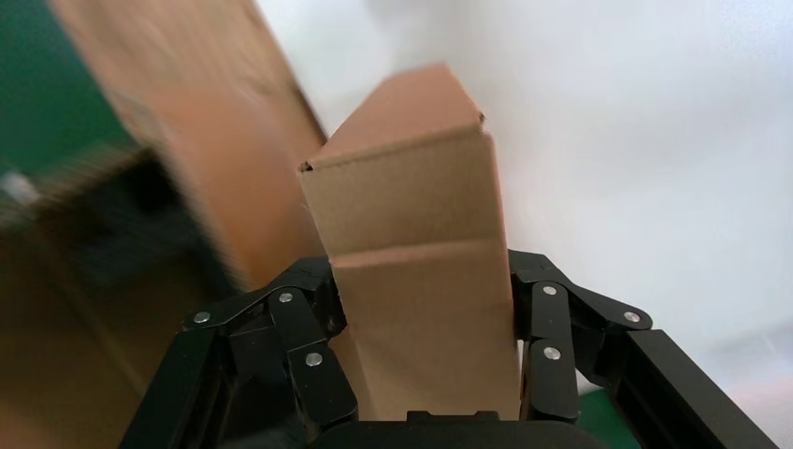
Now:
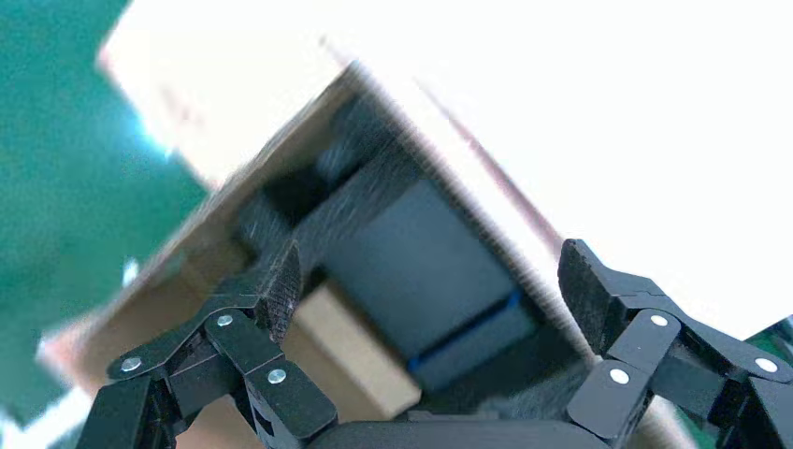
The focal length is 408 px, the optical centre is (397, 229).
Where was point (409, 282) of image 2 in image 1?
hidden
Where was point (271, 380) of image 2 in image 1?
on the gripper
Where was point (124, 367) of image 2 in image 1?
on the gripper
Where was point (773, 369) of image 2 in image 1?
on the gripper
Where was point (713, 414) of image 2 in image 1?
on the gripper
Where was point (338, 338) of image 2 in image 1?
hidden
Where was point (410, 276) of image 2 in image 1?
hidden
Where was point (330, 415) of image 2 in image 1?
on the gripper
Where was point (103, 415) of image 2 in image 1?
on the gripper
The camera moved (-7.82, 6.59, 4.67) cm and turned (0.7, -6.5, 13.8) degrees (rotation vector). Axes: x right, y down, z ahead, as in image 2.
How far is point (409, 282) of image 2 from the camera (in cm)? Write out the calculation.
Same point in image 1: hidden, so can't triangulate
Depth ≈ 37.0 cm
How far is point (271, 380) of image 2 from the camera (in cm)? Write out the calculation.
Same point in image 1: it moves with the camera, so can't triangulate
Depth ≈ 8.5 cm
